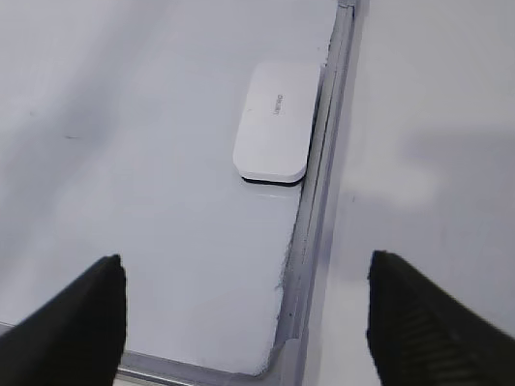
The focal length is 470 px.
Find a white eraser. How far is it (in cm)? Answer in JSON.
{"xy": [271, 146], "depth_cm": 40.5}
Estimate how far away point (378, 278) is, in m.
0.111
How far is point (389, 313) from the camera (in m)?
0.105
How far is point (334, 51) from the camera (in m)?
0.495
